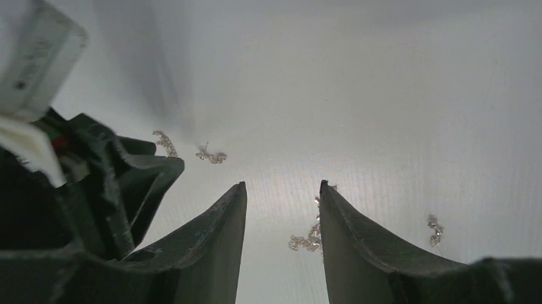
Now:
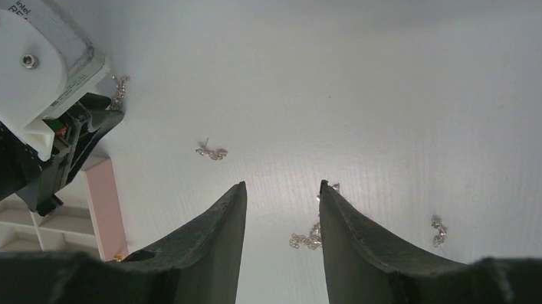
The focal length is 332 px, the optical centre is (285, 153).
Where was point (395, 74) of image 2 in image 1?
[389, 78]
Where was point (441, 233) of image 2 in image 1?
[437, 233]
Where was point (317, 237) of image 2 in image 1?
[316, 239]
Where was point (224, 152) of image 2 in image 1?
[223, 156]
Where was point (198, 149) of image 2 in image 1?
[198, 153]
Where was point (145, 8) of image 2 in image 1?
[146, 16]
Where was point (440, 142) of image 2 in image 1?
[434, 143]
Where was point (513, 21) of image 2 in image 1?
[501, 25]
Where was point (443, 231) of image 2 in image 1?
[439, 231]
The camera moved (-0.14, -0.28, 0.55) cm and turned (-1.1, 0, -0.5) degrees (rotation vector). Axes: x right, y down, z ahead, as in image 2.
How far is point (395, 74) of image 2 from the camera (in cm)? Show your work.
In image 1: (389, 78)
Lens distortion: small
Without the rotation = (389, 78) rotated by (1.1, 0, 0.5) degrees = (390, 72)
Parallax in x = 390 - 395 = -5 px, too small to triangulate
Estimated depth: about 21.6 cm
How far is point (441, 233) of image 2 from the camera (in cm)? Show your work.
In image 1: (437, 233)
Lens distortion: small
Without the rotation = (437, 233) rotated by (1.1, 0, 0.5) degrees = (436, 228)
Parallax in x = 436 - 441 = -5 px, too small to triangulate
Estimated depth: about 24.9 cm
